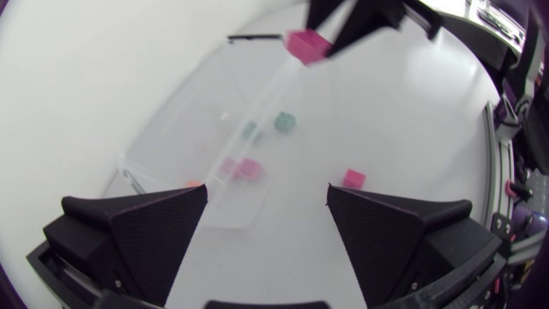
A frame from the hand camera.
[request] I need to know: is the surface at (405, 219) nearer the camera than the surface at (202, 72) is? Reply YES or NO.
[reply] YES
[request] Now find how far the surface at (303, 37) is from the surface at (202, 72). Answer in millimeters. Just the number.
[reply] 540
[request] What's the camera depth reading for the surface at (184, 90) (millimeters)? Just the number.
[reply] 588
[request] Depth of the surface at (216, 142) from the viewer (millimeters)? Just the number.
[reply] 422
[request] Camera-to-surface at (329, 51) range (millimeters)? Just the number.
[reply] 155
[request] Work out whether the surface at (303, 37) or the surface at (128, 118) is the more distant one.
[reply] surface at (128, 118)
